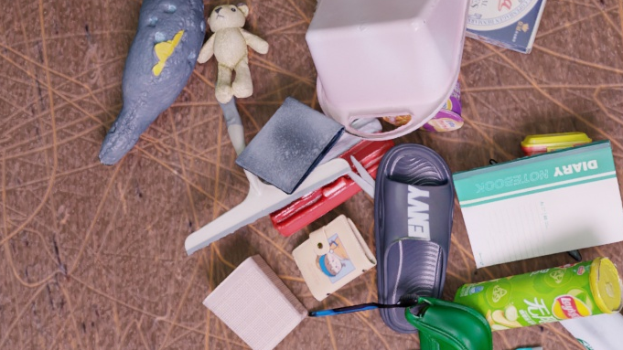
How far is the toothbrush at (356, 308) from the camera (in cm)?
113.5
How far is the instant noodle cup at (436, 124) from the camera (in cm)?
114.6
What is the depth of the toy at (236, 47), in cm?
116.9
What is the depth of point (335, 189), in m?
1.106
